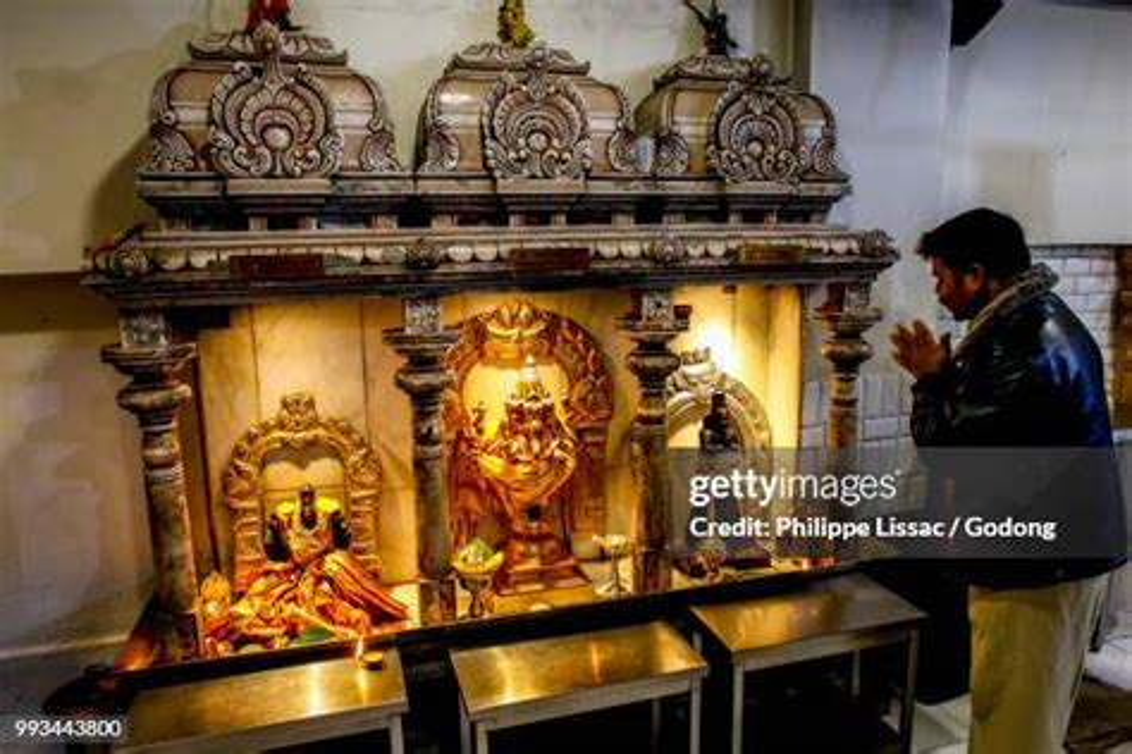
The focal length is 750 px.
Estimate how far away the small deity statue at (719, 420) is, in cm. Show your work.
Endpoints: (715, 390), (719, 451)
Real span ≈ 28.7 cm
Span in the image = √((719 - 715)² + (451 - 390)²) = 61 px
Depth = focal length · real span / span in the image = 750 · 28.7 / 61 = 352.9 cm
